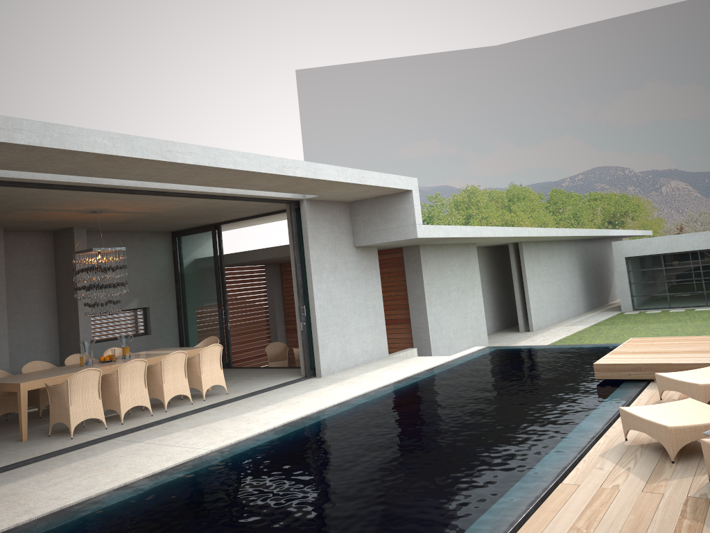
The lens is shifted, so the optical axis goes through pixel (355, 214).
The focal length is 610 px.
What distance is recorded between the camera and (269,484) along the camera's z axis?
5402 mm

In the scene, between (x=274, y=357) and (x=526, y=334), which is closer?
(x=274, y=357)

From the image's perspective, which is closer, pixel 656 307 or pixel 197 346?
pixel 197 346

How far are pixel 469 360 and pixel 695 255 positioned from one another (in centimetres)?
1578

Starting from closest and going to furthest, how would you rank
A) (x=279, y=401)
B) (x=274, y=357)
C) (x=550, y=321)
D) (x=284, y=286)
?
(x=279, y=401), (x=274, y=357), (x=284, y=286), (x=550, y=321)

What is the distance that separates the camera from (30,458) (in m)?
7.14

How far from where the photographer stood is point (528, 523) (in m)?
4.02

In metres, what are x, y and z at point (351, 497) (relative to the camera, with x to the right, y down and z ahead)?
(-0.02, 2.24, 4.87)

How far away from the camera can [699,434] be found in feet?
16.0

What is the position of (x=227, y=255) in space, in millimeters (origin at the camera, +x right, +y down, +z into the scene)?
(-3045, 952, 14585)

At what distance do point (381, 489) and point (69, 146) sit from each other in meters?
4.37

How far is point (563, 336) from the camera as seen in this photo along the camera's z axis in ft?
59.1

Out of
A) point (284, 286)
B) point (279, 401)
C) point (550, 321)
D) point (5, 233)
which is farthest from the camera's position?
point (550, 321)

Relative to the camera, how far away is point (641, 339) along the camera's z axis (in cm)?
1007

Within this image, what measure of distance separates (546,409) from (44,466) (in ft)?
18.7

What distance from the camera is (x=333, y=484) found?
5.21 meters

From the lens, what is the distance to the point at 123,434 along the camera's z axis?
7.96m

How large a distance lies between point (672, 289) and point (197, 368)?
19885mm

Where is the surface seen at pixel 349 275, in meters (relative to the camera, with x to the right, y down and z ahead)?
(-0.12, 1.21, 12.21)

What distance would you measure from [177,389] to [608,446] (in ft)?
21.0

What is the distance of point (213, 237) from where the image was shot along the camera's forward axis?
13.9 m

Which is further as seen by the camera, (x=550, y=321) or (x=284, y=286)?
(x=550, y=321)

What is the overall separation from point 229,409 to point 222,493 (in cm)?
378
